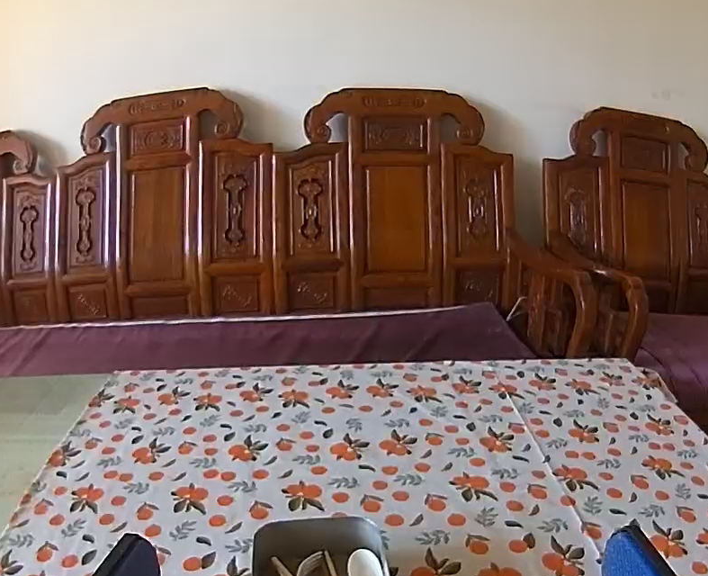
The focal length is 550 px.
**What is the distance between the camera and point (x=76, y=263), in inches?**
Roughly 62.5 in.

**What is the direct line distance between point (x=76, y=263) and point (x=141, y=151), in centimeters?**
About 39.9 cm, straight-line.

